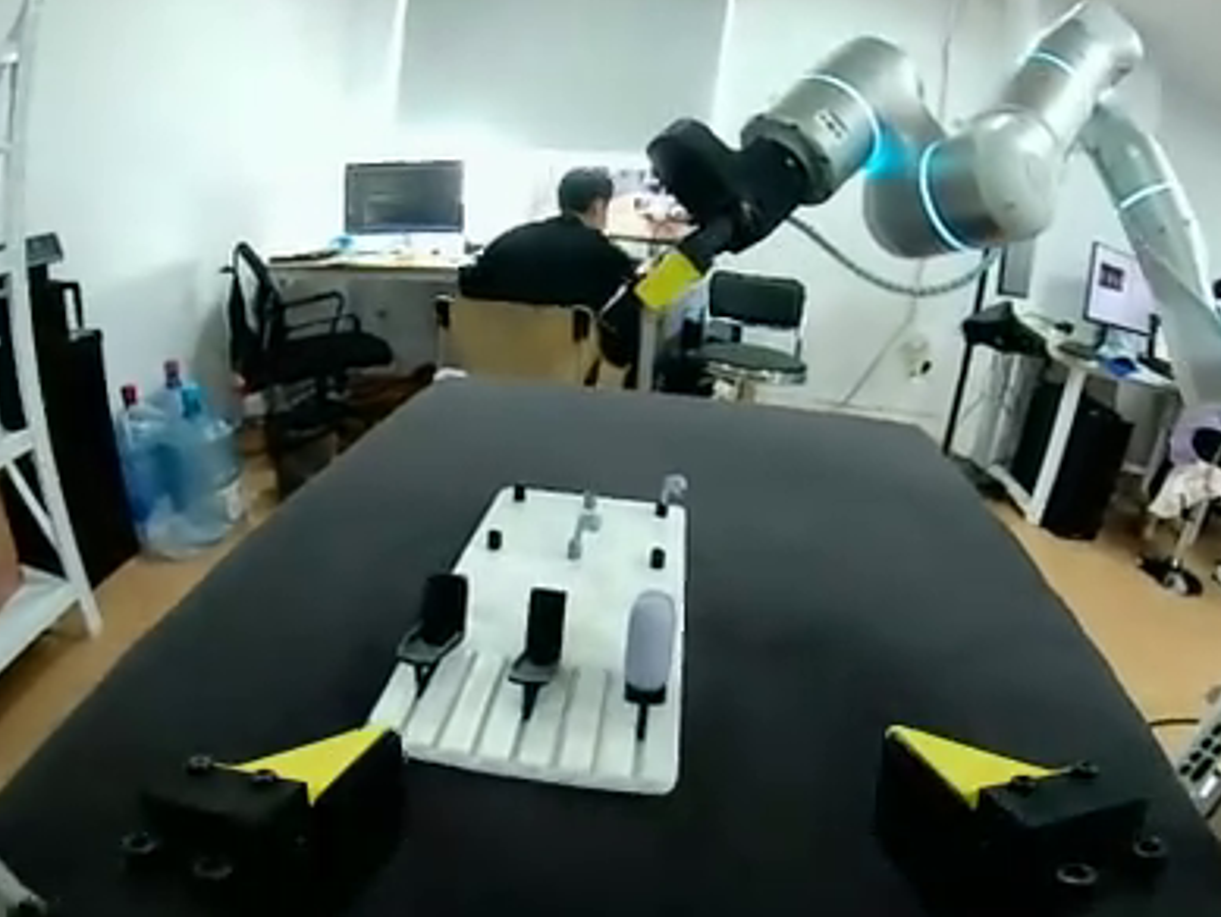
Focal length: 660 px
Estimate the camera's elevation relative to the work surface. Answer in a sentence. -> The lens's height over the work surface is 25.2 centimetres.
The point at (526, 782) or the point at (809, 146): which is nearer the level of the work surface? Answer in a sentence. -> Of the point at (526, 782) and the point at (809, 146), the point at (526, 782) is lower.
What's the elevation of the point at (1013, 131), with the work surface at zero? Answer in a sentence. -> The point at (1013, 131) is 36.4 centimetres above the work surface.
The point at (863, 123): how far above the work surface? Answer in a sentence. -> Relative to the work surface, the height of the point at (863, 123) is 34.9 centimetres.
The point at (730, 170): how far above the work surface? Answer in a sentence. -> The point at (730, 170) is 28.5 centimetres above the work surface.
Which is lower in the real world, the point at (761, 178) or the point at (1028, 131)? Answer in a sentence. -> The one that's lower is the point at (761, 178).
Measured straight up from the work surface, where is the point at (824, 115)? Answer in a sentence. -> Measured up from the work surface, the point at (824, 115) is at 34.7 centimetres.
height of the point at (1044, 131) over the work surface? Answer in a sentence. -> Measured up from the work surface, the point at (1044, 131) is at 37.5 centimetres.
